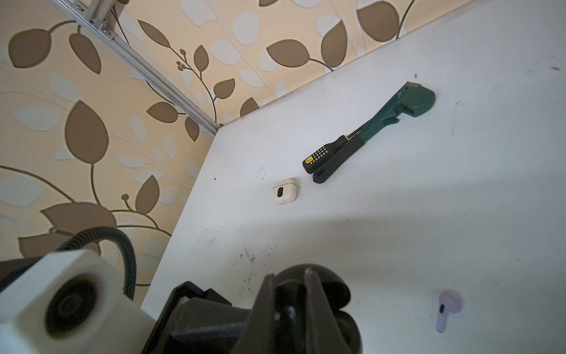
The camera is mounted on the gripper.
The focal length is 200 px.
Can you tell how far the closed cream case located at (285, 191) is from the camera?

around 36.7 cm

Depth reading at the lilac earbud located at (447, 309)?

around 18.9 cm

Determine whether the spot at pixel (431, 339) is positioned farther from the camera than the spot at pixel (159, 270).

no

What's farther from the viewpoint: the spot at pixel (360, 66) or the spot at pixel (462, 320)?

the spot at pixel (360, 66)

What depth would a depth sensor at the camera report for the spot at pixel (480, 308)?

around 18.3 cm

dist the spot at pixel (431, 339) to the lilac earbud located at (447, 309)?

around 3.1 cm

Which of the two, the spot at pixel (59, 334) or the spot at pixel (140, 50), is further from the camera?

the spot at pixel (140, 50)

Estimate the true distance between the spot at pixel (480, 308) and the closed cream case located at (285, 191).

around 27.3 cm

